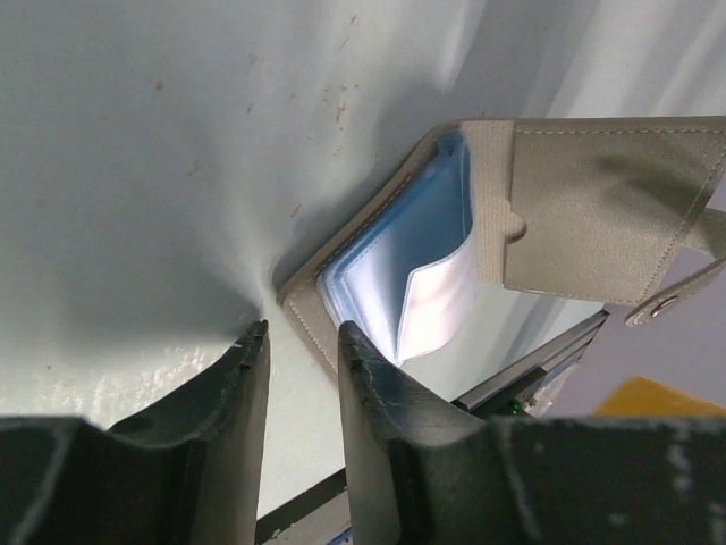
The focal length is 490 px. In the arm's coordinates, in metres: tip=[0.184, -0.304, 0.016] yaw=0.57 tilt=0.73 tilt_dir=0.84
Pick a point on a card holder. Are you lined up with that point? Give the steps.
Card holder: pixel (591, 187)
Where the gripper would land, going straight down: (284, 321)
Offset right in the image ≈ 0.100 m
Offset up in the image ≈ 0.027 m
Image right, in the arm's axes = (cos(yaw), sin(yaw)) = (cos(0.57), sin(0.57)) = (0.842, 0.540)
Image up, in the arm's axes = (-sin(yaw), cos(yaw)) = (-0.540, 0.842)
Move = offset right × image right + offset up × image up = 0.100 × (0.842, 0.540) + 0.027 × (-0.540, 0.842) = (0.070, 0.077) m
Target = tip + move = (0.184, -0.304) + (0.070, 0.077) = (0.254, -0.227) m
Distance to move = √(0.070² + 0.077²) = 0.104 m
Lined up (within 0.02 m)? 0.104 ≥ 0.02, so no
